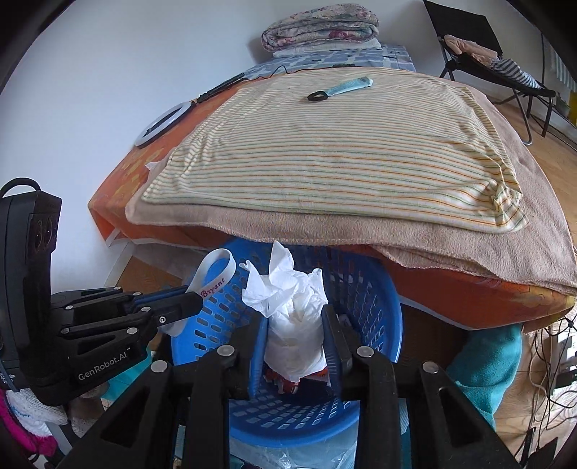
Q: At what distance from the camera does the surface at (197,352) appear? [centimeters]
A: Close to 23.5 cm.
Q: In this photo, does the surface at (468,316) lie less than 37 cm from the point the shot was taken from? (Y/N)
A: Y
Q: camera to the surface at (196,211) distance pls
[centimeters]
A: Looks like 23.2 cm.
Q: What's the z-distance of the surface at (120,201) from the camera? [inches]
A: I'd say 14.7 in.
